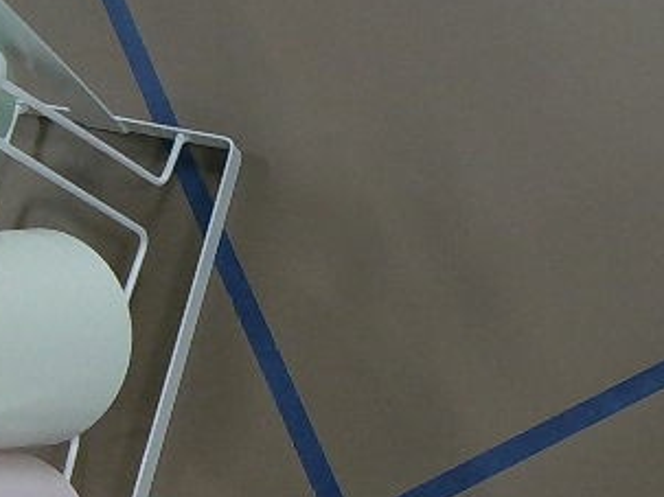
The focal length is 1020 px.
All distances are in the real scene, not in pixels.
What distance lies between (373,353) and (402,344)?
0.01 metres

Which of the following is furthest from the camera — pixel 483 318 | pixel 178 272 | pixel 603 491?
pixel 178 272

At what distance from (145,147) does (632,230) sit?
0.22m

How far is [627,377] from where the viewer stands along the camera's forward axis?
40.5cm

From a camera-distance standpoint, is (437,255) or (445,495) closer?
(445,495)

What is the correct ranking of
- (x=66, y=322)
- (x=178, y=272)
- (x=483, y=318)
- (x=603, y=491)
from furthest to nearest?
(x=178, y=272) > (x=483, y=318) > (x=603, y=491) > (x=66, y=322)

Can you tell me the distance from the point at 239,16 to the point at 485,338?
190 millimetres

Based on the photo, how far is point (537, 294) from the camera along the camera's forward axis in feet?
1.38

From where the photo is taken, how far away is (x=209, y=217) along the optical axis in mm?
455

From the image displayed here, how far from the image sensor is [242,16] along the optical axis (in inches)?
18.89

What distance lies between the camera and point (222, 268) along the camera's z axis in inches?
17.64

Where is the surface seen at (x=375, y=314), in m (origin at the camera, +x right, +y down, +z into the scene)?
(0.019, 0.028, 0.431)

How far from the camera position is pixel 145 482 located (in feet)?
1.41

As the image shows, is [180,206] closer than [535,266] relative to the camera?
No

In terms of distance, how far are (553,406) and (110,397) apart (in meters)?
0.17

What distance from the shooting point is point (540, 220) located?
428mm

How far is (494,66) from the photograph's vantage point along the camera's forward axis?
1.478 feet

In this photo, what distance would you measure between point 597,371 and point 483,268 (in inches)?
2.51

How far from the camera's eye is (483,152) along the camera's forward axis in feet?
1.45

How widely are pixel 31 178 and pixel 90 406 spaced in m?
0.17

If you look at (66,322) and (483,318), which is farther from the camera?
(483,318)

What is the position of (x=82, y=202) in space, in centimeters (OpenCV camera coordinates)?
(-10.9, -2.1, 46.7)

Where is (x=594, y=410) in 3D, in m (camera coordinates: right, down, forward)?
(0.106, 0.066, 0.404)
